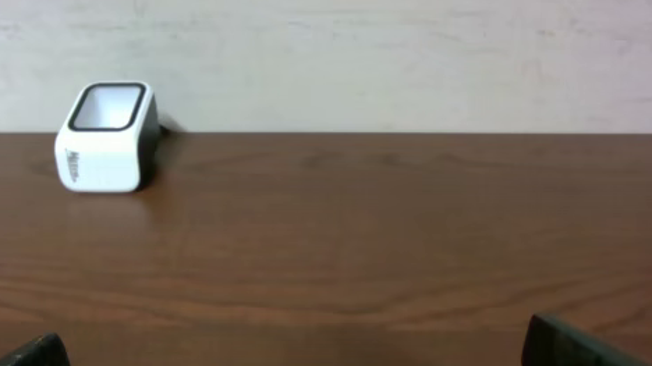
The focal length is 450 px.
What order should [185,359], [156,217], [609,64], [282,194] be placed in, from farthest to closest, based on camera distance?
[609,64], [282,194], [156,217], [185,359]

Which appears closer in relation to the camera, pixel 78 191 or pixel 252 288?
pixel 252 288

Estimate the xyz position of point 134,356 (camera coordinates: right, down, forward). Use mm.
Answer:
(-127, 116, 284)

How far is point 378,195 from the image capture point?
474 millimetres

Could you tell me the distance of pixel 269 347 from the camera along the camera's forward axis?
0.298m

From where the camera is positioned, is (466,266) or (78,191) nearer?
(466,266)

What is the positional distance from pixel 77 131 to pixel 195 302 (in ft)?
0.770

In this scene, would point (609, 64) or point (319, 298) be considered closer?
point (319, 298)

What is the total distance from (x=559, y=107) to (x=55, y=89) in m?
0.642

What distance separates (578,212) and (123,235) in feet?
1.426

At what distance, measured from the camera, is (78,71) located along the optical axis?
0.551 metres

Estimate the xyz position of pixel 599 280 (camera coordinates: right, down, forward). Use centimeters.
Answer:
(21.5, 7.7, 37.2)

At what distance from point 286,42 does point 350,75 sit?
8.7 cm

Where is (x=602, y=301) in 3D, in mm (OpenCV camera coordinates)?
(205, 89, 352)

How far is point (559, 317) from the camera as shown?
13.20 inches

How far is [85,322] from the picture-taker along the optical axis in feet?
1.007

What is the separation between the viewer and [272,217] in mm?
432

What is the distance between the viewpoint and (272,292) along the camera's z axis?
0.344m

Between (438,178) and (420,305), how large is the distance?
0.203 meters

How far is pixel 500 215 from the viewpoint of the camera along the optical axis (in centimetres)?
45.0

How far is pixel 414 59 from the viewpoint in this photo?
1.817ft

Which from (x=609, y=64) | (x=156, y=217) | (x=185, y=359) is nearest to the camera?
(x=185, y=359)

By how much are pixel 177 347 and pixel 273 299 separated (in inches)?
3.08
